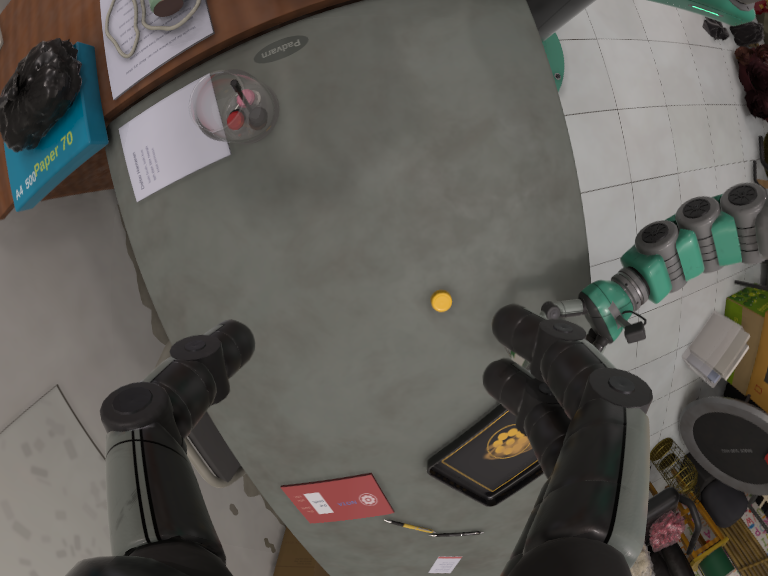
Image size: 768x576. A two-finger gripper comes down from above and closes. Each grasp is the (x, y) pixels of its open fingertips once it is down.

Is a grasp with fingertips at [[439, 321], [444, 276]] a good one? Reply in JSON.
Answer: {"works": true}

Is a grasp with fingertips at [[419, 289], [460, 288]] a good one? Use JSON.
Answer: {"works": false, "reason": "slips"}

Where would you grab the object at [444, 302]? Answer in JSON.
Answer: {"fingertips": [[423, 305], [457, 292]]}

